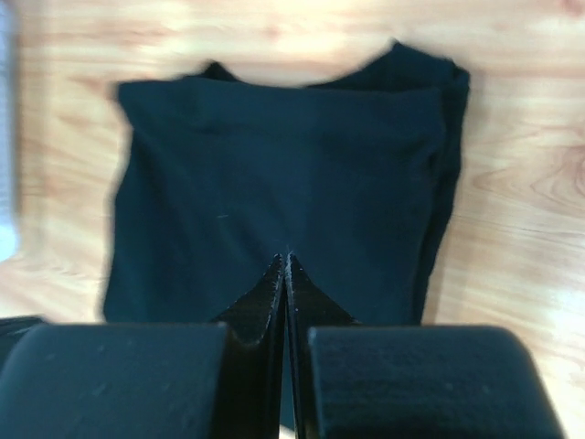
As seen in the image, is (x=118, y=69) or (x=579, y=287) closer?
(x=579, y=287)

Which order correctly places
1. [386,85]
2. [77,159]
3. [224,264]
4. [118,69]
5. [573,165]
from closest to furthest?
[573,165], [386,85], [224,264], [118,69], [77,159]

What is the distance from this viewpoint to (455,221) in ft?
0.590

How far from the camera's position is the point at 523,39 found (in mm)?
157

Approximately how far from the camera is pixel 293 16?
21.0 cm

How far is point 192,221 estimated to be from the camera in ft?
0.855

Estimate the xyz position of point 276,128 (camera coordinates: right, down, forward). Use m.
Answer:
(-0.007, -0.055, 0.217)

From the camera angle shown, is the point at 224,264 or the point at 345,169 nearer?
the point at 345,169

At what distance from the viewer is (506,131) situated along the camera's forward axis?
164mm

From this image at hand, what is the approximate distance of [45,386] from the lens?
30mm

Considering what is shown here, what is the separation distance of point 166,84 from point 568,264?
0.265 m

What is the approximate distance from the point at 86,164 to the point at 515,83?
1.119 feet

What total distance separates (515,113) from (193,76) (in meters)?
0.198

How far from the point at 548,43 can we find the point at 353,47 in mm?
90

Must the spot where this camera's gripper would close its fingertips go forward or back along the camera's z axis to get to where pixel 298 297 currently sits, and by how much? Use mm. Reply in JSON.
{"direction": "back", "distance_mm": 51}

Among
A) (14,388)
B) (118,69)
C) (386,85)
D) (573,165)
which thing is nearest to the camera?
(14,388)

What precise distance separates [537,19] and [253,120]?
151mm

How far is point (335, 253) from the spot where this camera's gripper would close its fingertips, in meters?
0.066

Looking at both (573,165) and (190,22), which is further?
(190,22)

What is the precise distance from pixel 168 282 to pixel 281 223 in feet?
0.328

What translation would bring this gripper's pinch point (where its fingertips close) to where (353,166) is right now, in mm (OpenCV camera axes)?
(37, -49, 47)

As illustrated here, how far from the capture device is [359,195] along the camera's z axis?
0.645 ft

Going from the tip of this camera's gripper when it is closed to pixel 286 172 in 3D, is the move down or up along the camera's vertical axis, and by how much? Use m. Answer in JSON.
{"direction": "up", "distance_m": 0.048}

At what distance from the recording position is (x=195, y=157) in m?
0.255

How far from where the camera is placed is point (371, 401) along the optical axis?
0.097ft

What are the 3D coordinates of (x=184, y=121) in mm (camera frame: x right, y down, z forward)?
(-75, -69, 253)

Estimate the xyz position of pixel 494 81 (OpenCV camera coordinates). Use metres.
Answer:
(0.097, -0.064, 0.164)
